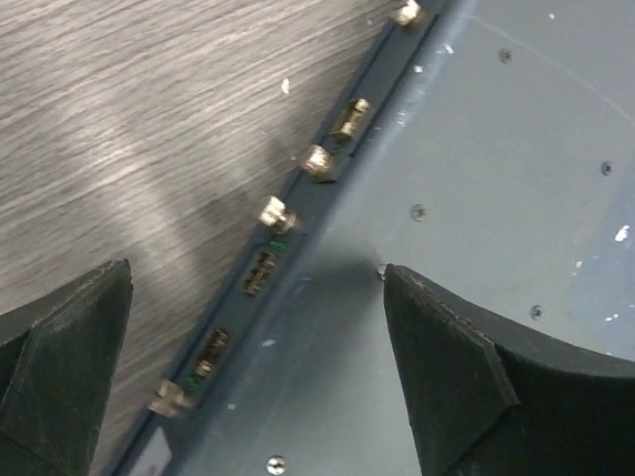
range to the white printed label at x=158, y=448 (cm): 14.3
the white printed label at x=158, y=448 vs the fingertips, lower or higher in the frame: lower
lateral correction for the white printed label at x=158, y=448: left
